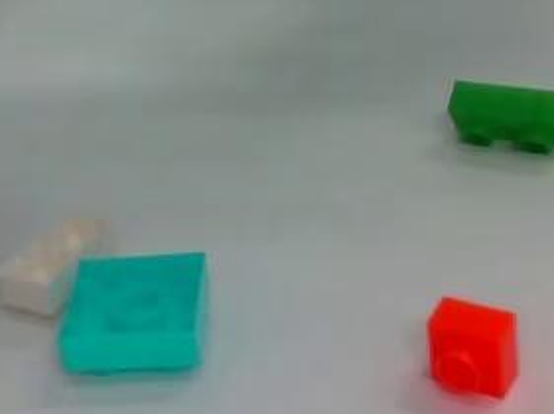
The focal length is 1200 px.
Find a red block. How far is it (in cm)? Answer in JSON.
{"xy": [472, 345], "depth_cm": 24.8}
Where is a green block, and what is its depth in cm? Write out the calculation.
Location: (515, 113)
Endpoints: (510, 147), (516, 86)
Size in pixels = √((516 − 510)² + (147 − 86)²) = 61 px
Actual size ≈ 1.7 cm
Distance from the camera = focal length × actual size / size in pixels = 1200 × 1.7 / 61 = 33.4 cm
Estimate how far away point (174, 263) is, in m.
0.292
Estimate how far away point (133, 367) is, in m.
0.274
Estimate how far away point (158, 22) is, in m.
0.467
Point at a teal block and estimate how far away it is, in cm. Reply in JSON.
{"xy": [137, 312], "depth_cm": 27.9}
